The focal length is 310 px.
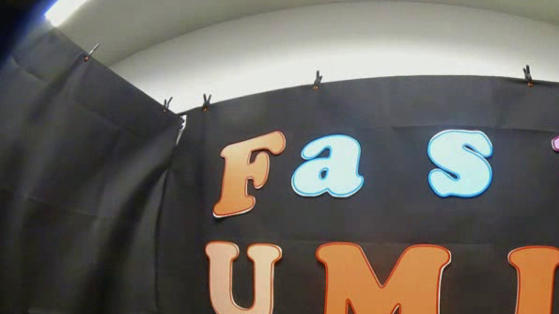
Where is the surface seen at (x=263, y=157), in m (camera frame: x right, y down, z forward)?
(-0.055, 0.000, 1.065)

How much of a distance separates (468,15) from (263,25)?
1242mm

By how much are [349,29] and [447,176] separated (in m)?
1.23

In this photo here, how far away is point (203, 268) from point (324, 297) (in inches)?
17.81

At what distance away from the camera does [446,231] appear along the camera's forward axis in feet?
2.21

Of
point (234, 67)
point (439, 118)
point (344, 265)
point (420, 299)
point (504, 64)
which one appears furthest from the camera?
point (234, 67)

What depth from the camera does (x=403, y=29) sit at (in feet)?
4.86

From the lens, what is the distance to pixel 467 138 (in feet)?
2.57

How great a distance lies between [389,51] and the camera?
1.41m

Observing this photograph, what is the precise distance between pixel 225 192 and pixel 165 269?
0.40 meters

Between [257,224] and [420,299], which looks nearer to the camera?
[420,299]

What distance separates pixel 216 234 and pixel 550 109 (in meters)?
1.21

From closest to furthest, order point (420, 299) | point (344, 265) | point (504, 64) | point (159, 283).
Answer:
1. point (420, 299)
2. point (344, 265)
3. point (159, 283)
4. point (504, 64)

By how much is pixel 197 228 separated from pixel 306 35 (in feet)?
4.25

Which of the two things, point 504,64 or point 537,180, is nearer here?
point 537,180

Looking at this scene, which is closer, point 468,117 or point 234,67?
point 468,117

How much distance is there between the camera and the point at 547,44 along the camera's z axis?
3.920 feet

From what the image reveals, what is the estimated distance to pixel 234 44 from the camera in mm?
1874

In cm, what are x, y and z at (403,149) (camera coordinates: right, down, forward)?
(35.5, -3.5, 85.4)

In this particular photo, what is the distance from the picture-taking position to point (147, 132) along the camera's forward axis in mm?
1216

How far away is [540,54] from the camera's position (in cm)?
116.1

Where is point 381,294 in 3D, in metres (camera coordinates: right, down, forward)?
(0.241, 0.391, 0.661)

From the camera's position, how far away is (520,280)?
51.7 centimetres
